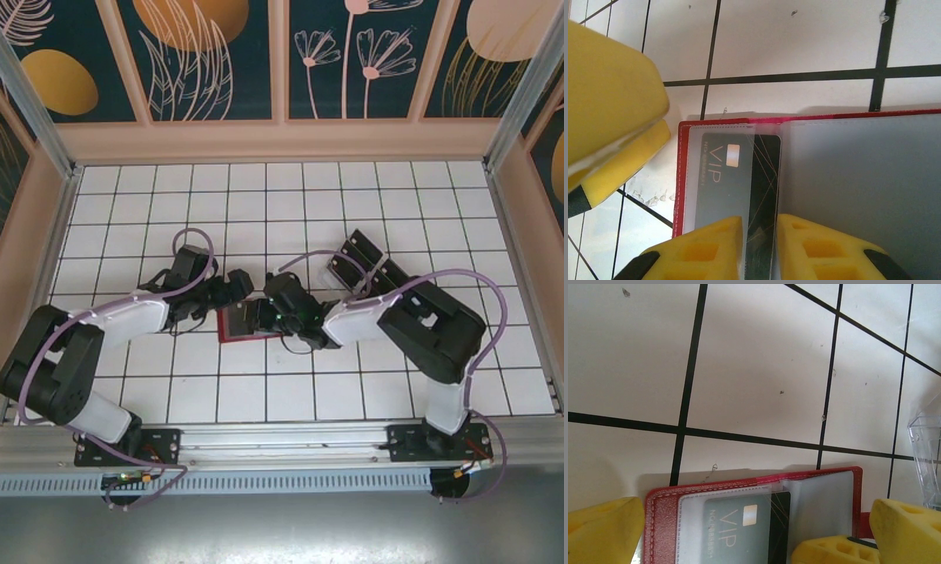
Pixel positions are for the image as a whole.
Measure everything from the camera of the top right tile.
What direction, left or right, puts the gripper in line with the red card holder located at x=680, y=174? left
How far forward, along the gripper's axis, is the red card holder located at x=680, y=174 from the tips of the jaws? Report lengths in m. 0.053m
